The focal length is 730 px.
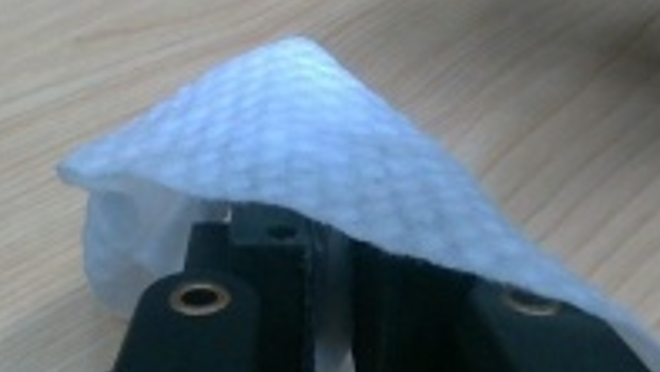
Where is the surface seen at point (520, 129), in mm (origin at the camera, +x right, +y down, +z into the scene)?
(51, -15, 202)

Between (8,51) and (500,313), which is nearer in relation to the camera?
(500,313)

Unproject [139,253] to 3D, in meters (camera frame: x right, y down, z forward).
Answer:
(-0.034, 0.012, 0.128)

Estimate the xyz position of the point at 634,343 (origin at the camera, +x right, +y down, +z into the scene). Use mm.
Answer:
(30, 15, 76)

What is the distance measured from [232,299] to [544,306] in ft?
0.102

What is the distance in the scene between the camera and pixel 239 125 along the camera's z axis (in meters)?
0.102

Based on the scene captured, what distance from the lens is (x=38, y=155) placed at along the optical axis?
0.182 metres

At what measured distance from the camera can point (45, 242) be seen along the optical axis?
16.5 centimetres

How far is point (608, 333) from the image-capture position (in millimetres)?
71

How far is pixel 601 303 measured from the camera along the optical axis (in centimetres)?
7.7

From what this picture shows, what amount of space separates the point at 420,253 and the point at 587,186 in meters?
0.124

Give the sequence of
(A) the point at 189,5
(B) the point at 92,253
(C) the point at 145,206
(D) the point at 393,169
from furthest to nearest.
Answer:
(A) the point at 189,5, (B) the point at 92,253, (C) the point at 145,206, (D) the point at 393,169

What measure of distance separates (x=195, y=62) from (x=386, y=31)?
0.195 ft

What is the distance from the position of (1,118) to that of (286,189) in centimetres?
13.2

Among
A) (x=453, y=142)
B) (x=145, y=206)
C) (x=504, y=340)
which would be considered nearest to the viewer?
(x=504, y=340)

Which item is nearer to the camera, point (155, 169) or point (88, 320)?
point (155, 169)

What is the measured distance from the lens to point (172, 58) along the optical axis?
21.0 centimetres

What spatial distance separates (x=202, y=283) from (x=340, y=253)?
24 millimetres

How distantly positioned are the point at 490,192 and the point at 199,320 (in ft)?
0.424

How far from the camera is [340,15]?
9.02 inches

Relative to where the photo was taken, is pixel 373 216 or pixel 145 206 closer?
pixel 373 216

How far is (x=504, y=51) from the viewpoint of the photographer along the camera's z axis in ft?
0.733

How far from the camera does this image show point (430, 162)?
0.309ft
